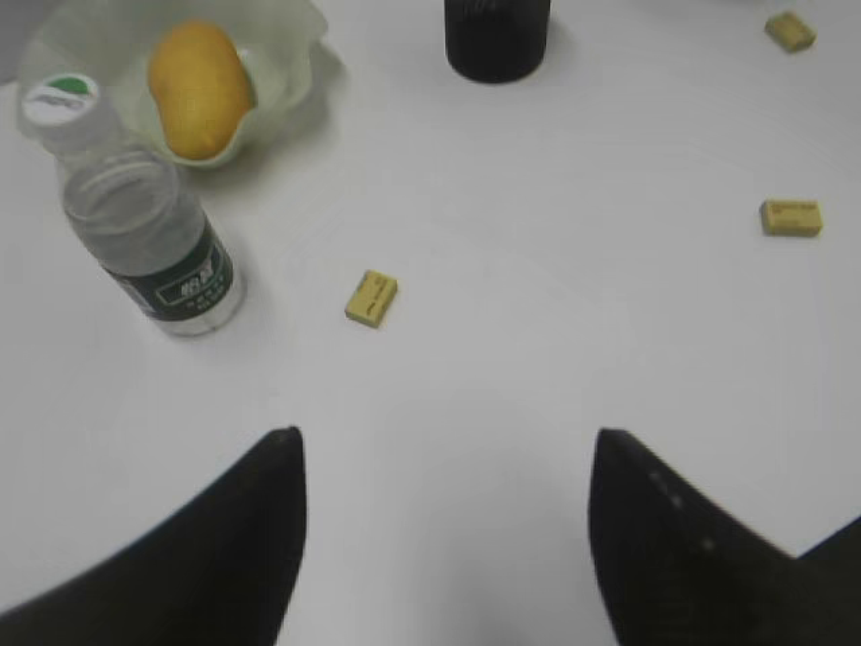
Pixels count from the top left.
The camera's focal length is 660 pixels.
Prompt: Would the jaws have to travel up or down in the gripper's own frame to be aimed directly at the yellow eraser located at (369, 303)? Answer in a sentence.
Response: You'd move down.

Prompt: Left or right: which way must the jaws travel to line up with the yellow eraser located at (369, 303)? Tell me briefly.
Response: My answer: left.

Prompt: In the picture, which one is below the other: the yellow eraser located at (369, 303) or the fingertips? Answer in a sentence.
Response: The fingertips appear below the yellow eraser located at (369, 303) in the picture.

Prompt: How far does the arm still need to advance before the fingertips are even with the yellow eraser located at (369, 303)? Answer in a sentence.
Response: It's 27.3 centimetres.

